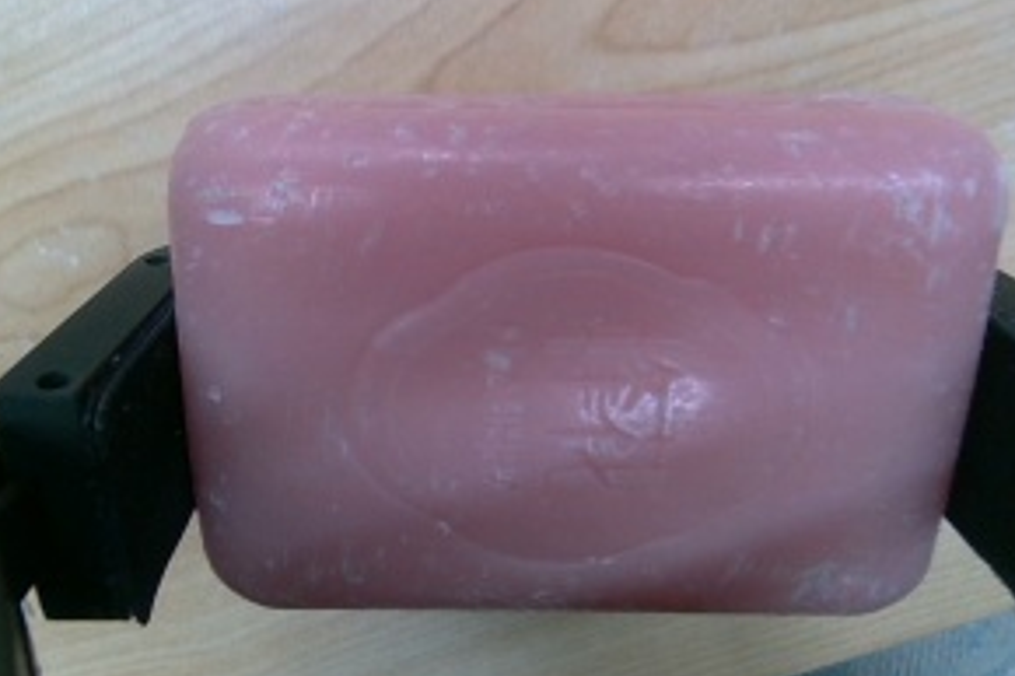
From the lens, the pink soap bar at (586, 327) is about 6.5 cm away.
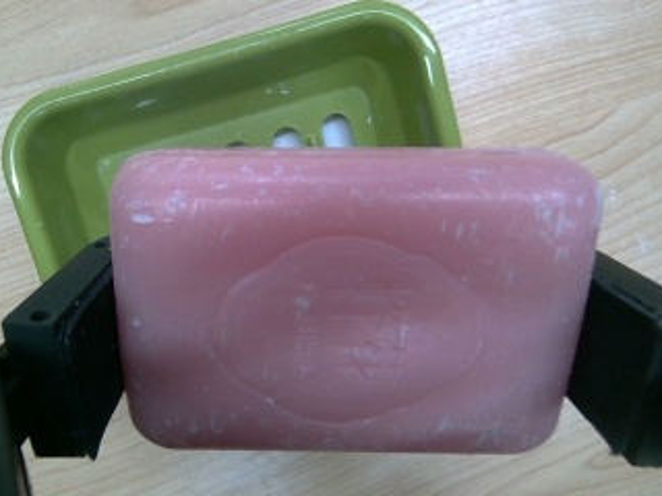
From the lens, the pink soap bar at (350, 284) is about 6.6 cm away.
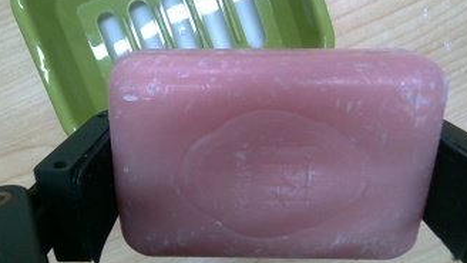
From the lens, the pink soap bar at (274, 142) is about 6.6 cm away.
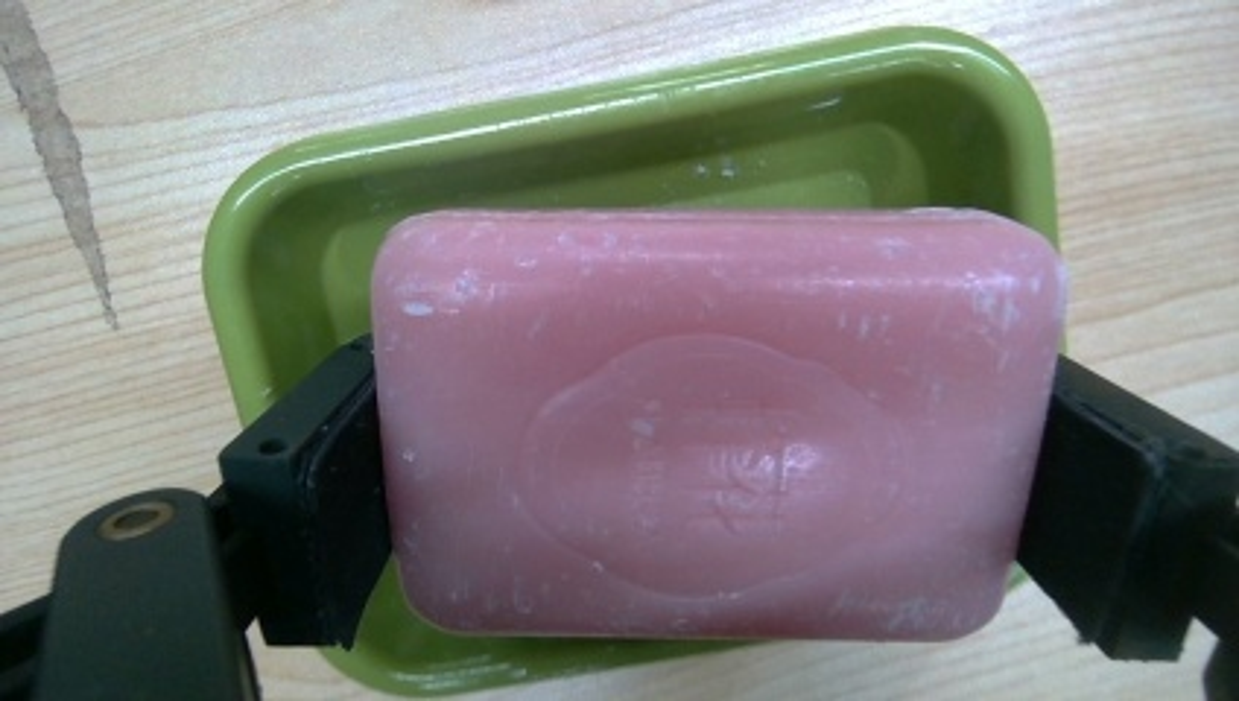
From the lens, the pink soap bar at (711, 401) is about 6.7 cm away.
